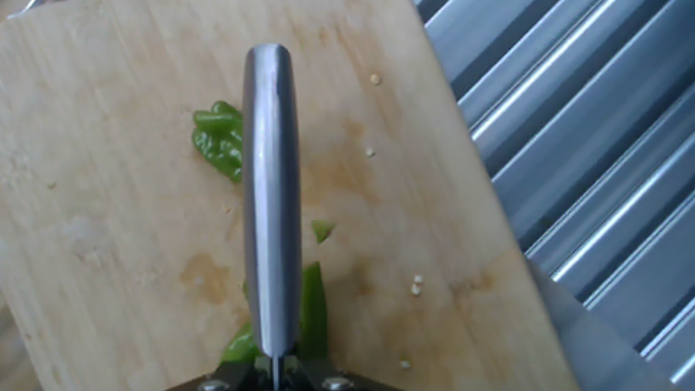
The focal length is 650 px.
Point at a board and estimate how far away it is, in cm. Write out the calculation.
Position in the image: (65, 93)
Edge pixels: (29, 351), (480, 164)
Span in pixels = √((480 - 29)² + (351 - 164)²) = 488 px
Real span ≈ 23.3 cm
Distance = focal length · real span / span in pixels = 650 · 23.3 / 488 = 31.0 cm
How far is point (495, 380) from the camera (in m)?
0.313
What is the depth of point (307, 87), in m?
0.314
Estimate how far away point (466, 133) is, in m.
0.314
